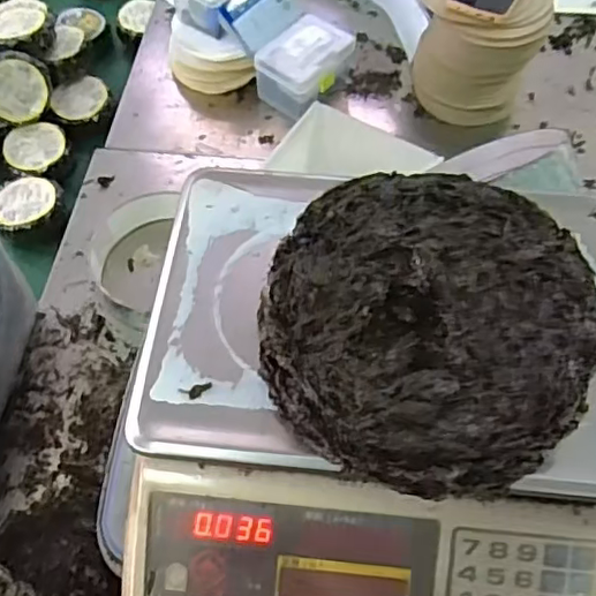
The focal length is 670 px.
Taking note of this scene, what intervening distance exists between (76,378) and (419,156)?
49.0 cm

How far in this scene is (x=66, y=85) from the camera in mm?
1788

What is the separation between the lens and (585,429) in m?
0.409

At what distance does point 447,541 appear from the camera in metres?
0.412

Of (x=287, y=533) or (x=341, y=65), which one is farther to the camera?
(x=341, y=65)

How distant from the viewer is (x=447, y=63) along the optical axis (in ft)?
2.869

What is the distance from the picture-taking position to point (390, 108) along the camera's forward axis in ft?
3.155

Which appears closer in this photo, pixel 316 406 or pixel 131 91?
pixel 316 406

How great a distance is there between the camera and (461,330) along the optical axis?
1.305 feet

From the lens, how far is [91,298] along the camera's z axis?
2.581 ft

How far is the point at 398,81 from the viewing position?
983 mm

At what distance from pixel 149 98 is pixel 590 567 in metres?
0.818

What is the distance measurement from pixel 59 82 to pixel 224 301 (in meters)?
1.557

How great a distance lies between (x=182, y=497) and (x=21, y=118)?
5.091 ft

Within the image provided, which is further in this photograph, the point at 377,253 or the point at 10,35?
the point at 10,35

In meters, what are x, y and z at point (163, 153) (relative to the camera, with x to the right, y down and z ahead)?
(-0.187, -0.199, 0.921)

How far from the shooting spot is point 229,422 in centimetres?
40.6

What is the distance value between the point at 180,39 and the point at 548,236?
2.344 feet

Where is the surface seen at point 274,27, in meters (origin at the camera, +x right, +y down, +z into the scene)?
(-0.033, -0.378, 0.939)

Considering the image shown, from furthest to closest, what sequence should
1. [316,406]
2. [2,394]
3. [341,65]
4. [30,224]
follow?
1. [30,224]
2. [341,65]
3. [2,394]
4. [316,406]

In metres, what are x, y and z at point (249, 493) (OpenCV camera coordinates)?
(-0.030, 0.123, 0.416)

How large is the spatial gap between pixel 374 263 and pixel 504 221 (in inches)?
3.51

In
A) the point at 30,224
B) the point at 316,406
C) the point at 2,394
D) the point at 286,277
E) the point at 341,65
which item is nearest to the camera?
the point at 316,406
